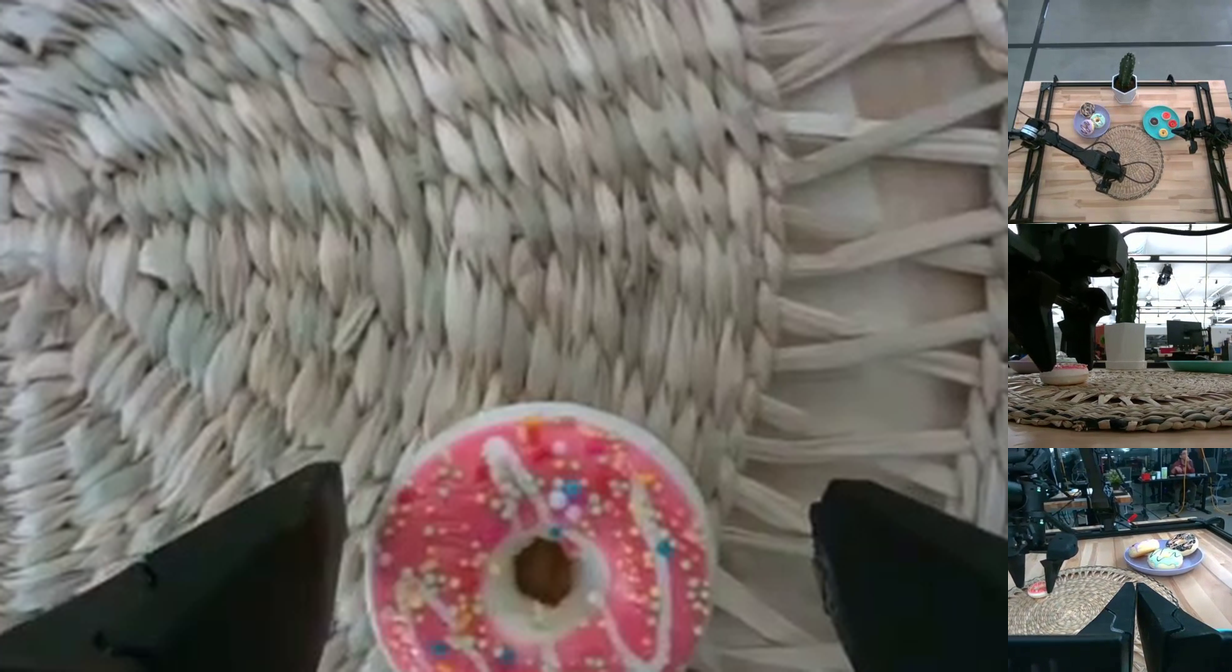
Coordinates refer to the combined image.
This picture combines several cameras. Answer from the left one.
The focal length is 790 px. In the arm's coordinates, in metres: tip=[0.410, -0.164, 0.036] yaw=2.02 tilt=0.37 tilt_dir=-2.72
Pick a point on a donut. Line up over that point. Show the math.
Donut: pixel (542, 577)
Going straight down, the gripper lands at: (588, 501)
Gap right in the image ≈ -0.006 m
Gap up in the image ≈ -0.010 m
Image right, in the arm's axes = (cos(yaw), sin(yaw)) = (cos(2.02), sin(2.02)) = (-0.434, 0.901)
Image up, in the arm's axes = (-sin(yaw), cos(yaw)) = (-0.901, -0.434)
Move = gap right · image right + gap up · image up = -0.006 · (-0.434, 0.901) + (-0.010) · (-0.901, -0.434) = (0.012, -0.001) m
Target = tip + move = (0.410, -0.164) + (0.012, -0.001) = (0.422, -0.165) m
Length of the move = √(0.012² + (-0.001)²) = 0.012 m
Already lined up (within 0.02 m)? 0.012 < 0.02, so yes
